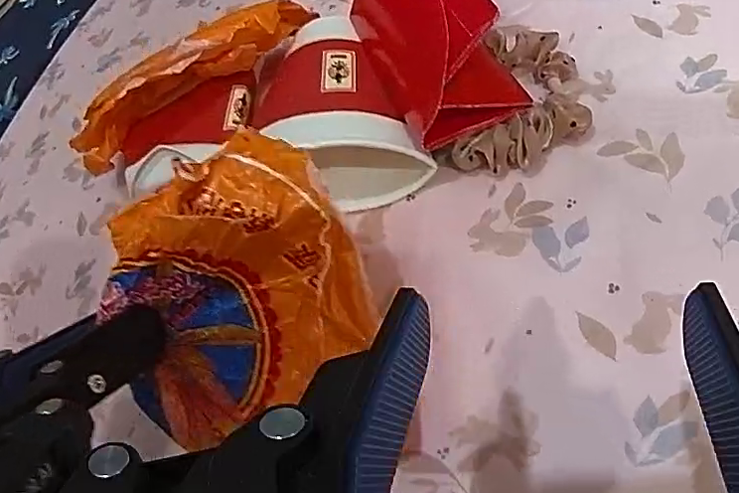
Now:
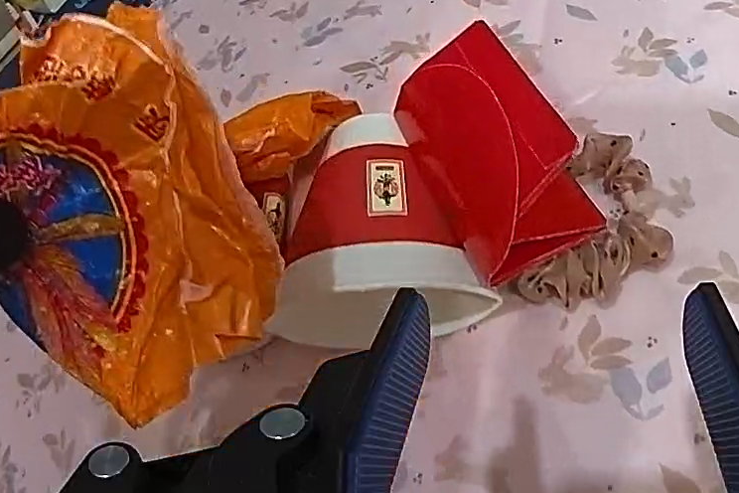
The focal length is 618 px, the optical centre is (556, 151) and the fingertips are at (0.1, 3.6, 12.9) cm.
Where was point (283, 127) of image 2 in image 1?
[251, 21]
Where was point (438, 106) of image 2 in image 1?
[388, 7]
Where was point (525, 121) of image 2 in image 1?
[456, 1]
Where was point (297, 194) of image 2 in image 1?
[262, 89]
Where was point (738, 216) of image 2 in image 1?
[655, 100]
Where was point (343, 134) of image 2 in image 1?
[304, 34]
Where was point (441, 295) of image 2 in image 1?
[380, 155]
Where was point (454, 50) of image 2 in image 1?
out of view
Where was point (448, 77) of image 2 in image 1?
out of view
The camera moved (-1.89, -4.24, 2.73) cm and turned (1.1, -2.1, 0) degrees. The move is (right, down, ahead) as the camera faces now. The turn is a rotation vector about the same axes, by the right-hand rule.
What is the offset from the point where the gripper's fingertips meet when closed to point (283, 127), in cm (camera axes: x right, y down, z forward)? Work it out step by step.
Same point in image 1: (251, 21)
Lens distortion: too large to triangulate
Depth by eye ~ 22.1 cm
Right of the camera ~ -10.5 cm
Down from the camera ~ -0.9 cm
From the fingertips = (right, down, depth) - fingertips = (-10.5, -0.9, 22.1) - (0.1, 3.6, 12.9) = (-10.6, -4.5, 9.2) cm
Between the fingers? no
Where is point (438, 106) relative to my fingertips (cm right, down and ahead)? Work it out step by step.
Same point in image 1: (388, 7)
Lens distortion: too large to triangulate
Depth by eye ~ 22.6 cm
Right of the camera = (x - centre x) * depth / focal length = (438 - 556) * 22.6 / 618 = -4.3 cm
Down from the camera = (y - centre y) * depth / focal length = (106 - 151) * 22.6 / 618 = -1.6 cm
From the fingertips = (right, down, depth) - fingertips = (-4.3, -1.6, 22.6) - (0.1, 3.6, 12.9) = (-4.4, -5.2, 9.7) cm
Between the fingers? no
